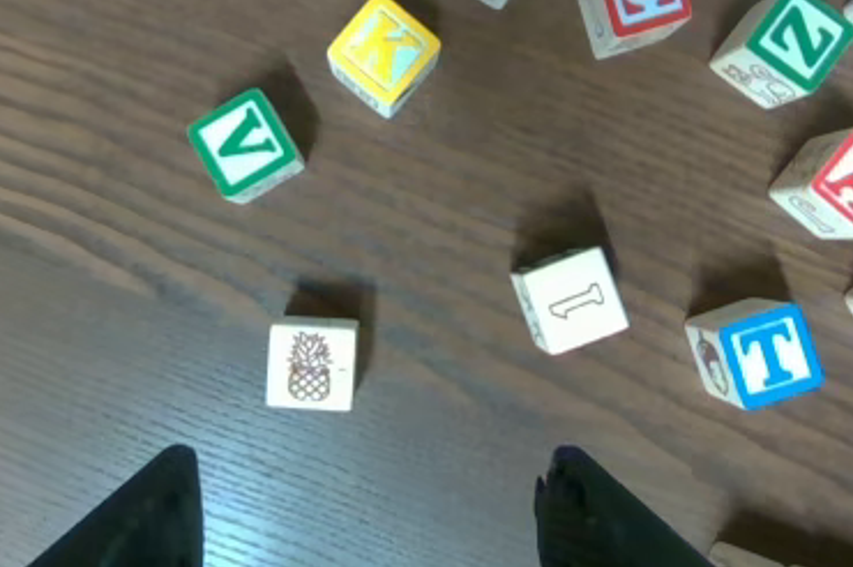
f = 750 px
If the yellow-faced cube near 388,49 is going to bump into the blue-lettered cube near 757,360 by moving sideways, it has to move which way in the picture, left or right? Right
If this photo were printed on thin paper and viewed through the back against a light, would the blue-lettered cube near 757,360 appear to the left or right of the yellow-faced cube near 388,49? Left
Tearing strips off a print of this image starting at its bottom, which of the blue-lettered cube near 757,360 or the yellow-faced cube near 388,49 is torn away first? The blue-lettered cube
